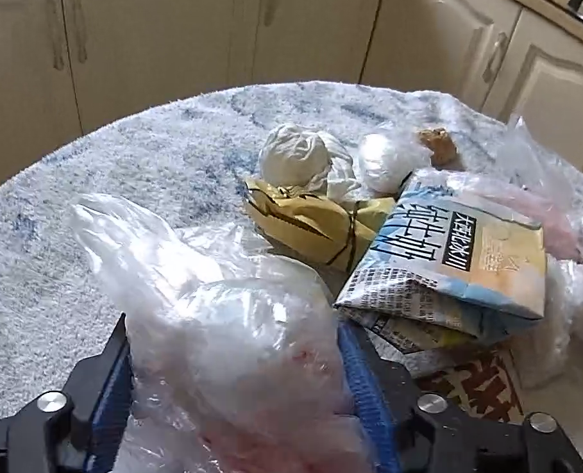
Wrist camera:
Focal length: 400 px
In this photo, of the spot at pixel column 543, row 34 and the folded yellow paper packet located at column 308, row 224, the more distant one is the spot at pixel column 543, row 34.
The segment joining the spot at pixel column 428, row 449 and the folded yellow paper packet located at column 308, row 224 has a length of 0.094 m.
In this photo, of the spot at pixel column 428, row 449 and the spot at pixel column 240, row 334, the one closer to the camera is the spot at pixel column 428, row 449.
Along the camera's viewing axis, the spot at pixel column 315, row 357 is 0.098 m out.
The camera is separated from the spot at pixel column 177, row 33 by 0.705 m.
The distance from the camera to the spot at pixel column 485, row 302 is 0.121 m.
The estimated depth of the spot at pixel column 385, row 313 from the camera is 0.124 m.
The estimated distance from the spot at pixel column 315, row 357 to the spot at pixel column 485, row 302 is 0.062 m.
